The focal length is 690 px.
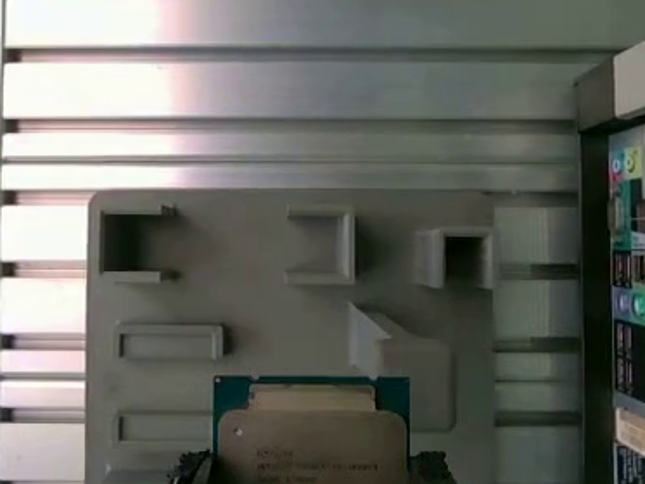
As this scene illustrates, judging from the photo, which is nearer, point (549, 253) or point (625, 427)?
point (625, 427)

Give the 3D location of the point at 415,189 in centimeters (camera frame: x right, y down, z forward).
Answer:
(5.0, -2.9, 37.7)

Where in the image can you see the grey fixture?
[291, 289]

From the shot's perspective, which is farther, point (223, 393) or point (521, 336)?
point (521, 336)

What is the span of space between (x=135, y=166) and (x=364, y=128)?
12.7cm

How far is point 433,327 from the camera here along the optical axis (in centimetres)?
37.5

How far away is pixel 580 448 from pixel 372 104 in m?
0.218

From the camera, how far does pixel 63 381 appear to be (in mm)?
369

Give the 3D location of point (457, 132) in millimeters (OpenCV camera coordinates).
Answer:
(74, -61, 381)

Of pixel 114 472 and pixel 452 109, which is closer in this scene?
pixel 114 472

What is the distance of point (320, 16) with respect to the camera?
1.234ft

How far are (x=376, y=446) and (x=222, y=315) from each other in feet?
0.724

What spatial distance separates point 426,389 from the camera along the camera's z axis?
23.3 cm

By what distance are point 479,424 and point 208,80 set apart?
237mm

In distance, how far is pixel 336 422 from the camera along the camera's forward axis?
156 millimetres

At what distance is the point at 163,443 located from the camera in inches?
13.93

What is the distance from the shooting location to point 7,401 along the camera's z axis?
0.368m

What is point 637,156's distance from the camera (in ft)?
1.115
